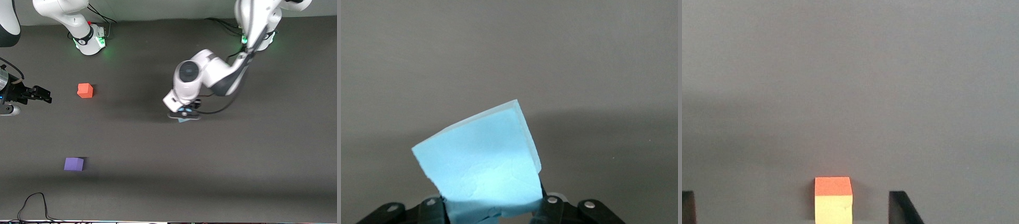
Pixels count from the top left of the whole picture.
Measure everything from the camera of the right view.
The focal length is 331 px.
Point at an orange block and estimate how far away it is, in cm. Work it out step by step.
Location: (833, 203)
Opposite edges: (814, 203), (853, 203)
Size in pixels = 853 − 814 = 39 px
Physical size ≈ 6.2 cm
Distance from the camera = focal length × physical size / size in pixels = 331 × 6.2 / 39 = 52.6 cm
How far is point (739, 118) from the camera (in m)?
0.566
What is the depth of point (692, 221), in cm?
15.5
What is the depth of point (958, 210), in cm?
59.2
